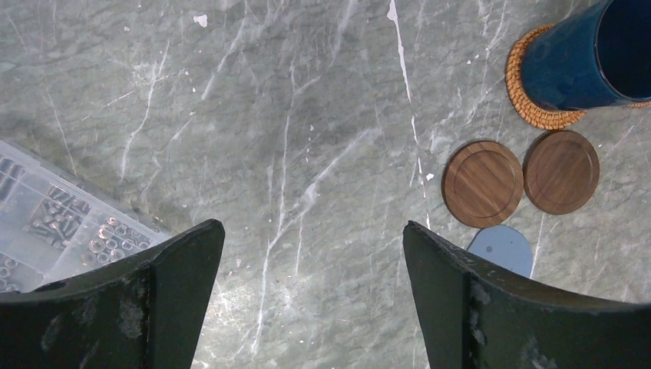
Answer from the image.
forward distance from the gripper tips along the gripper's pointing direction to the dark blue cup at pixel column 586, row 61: 6.3 inches
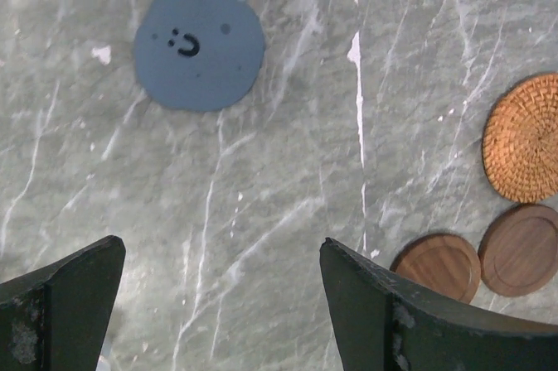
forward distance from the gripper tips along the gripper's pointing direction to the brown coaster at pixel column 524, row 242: 3.8 inches
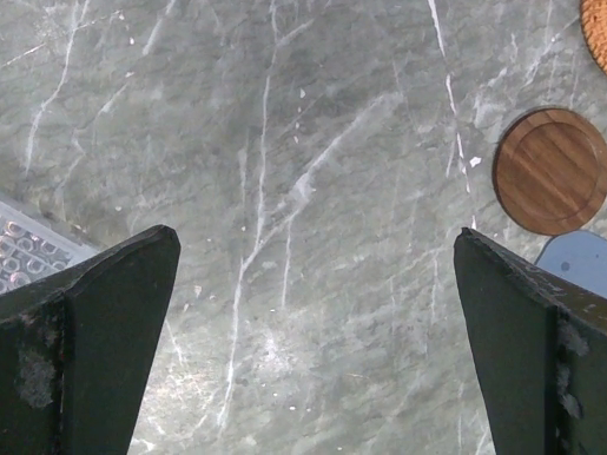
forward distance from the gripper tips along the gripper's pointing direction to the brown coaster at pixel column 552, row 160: 6.1 inches
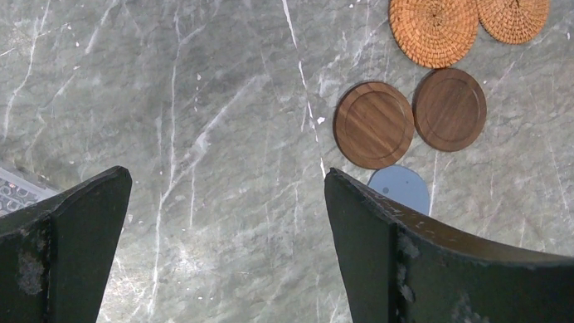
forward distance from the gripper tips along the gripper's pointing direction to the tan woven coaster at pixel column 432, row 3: 10.5 inches
